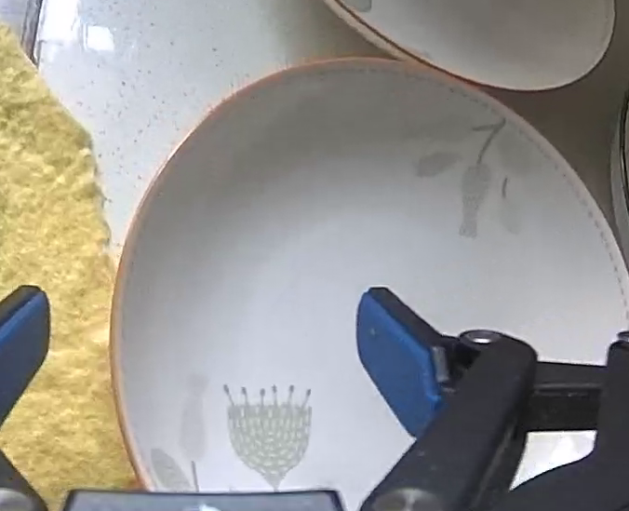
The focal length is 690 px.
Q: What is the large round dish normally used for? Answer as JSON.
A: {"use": "serving or holding food"}
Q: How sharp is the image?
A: Slightly soft, low detail
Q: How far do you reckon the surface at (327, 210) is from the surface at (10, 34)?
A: 12.4 centimetres.
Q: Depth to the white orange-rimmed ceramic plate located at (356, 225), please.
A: 24.1 centimetres.
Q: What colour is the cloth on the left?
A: The cloth on the left is yellow.
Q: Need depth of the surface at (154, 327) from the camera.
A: 18.5 centimetres.
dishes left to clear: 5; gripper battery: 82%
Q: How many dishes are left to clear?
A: There are 5 dishes left to clear.
